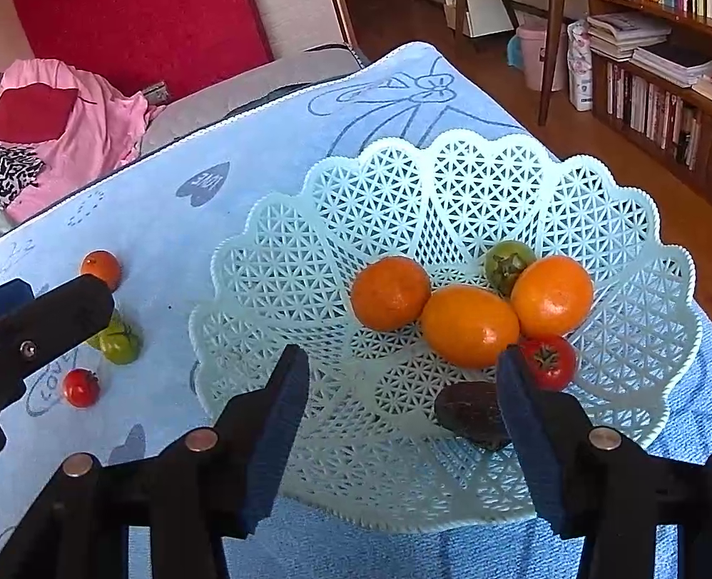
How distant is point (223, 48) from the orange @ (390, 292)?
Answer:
310 centimeters
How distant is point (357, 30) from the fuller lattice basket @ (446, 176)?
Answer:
430 centimeters
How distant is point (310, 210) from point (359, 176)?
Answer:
4 centimeters
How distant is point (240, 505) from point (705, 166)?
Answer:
162 centimeters
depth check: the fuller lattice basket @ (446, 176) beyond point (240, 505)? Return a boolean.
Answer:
true
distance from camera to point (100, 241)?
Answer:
41 centimeters
